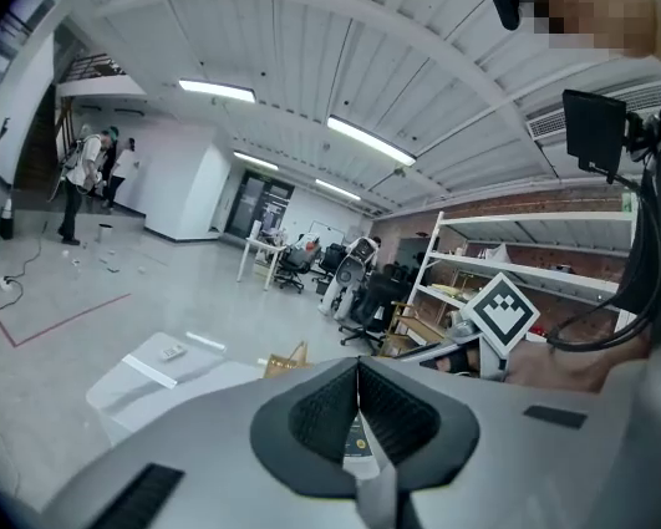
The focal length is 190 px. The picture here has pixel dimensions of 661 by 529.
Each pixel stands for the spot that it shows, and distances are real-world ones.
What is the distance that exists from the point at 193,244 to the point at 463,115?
5.705m

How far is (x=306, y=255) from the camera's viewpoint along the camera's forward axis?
12.465ft

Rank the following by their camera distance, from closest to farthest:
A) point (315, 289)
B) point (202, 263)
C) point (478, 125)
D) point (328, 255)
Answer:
point (478, 125) → point (202, 263) → point (315, 289) → point (328, 255)

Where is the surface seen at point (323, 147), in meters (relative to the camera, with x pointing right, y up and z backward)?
(-0.194, 2.328, -3.396)

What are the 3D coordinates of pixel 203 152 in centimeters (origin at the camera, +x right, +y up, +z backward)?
(-290.2, 247.0, -350.2)

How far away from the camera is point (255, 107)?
256.2 centimetres

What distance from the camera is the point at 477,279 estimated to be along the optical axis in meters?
1.899

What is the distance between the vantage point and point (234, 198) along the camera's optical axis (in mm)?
5271

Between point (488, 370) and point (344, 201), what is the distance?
16.973 ft

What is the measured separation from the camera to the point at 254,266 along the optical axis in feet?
13.361

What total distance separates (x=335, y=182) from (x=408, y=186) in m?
1.923

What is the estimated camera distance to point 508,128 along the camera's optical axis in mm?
1157

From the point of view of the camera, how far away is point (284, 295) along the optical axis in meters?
3.340

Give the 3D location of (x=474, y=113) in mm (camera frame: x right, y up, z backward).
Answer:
(1421, 1567, -1261)

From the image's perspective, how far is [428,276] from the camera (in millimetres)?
2218

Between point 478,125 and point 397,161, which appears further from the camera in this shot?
point 397,161

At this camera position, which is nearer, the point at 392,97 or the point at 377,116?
the point at 392,97

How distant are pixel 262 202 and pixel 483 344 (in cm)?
577.3

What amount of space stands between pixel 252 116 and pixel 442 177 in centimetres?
363.4

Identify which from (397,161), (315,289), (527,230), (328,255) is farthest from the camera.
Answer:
(328,255)

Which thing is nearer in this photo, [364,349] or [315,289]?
[364,349]

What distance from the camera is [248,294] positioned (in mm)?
2790

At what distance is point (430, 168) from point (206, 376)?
3.595 m
